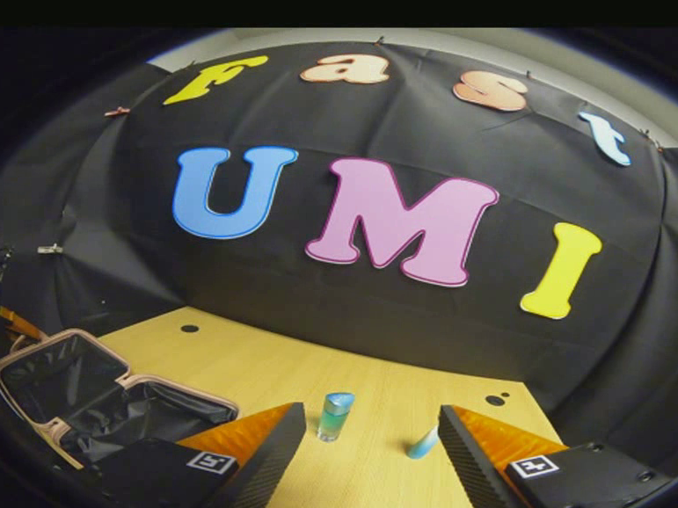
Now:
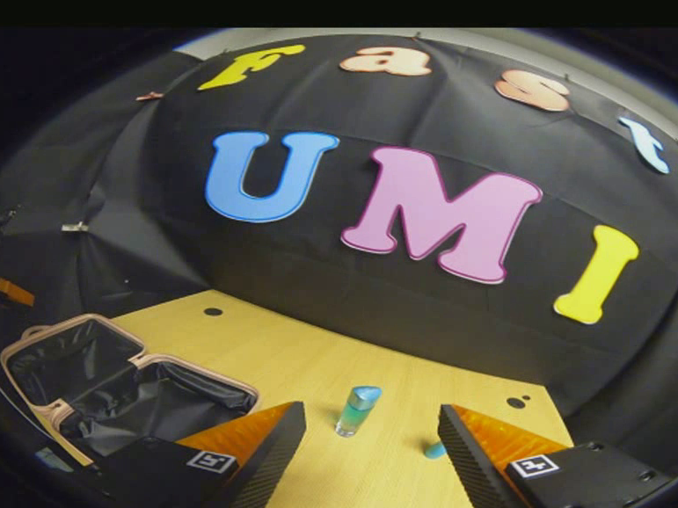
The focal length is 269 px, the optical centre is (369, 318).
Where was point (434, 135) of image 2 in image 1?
[391, 144]
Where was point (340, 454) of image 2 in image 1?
[325, 458]
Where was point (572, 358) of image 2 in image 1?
[545, 351]
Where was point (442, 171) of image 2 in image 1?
[399, 180]
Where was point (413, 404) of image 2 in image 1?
[391, 407]
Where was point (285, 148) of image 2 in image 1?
[246, 163]
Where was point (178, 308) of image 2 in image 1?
[156, 327]
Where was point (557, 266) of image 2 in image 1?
[519, 265]
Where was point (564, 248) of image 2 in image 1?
[525, 247]
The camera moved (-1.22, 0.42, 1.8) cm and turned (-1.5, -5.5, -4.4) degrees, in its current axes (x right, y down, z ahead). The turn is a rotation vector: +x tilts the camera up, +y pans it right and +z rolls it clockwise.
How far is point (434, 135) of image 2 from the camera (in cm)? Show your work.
In image 1: (391, 144)
Lens distortion: too large to triangulate
Depth ≈ 40.5 cm
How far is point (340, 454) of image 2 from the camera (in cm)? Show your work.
In image 1: (325, 458)
Lens distortion: too large to triangulate
Depth ≈ 35.5 cm
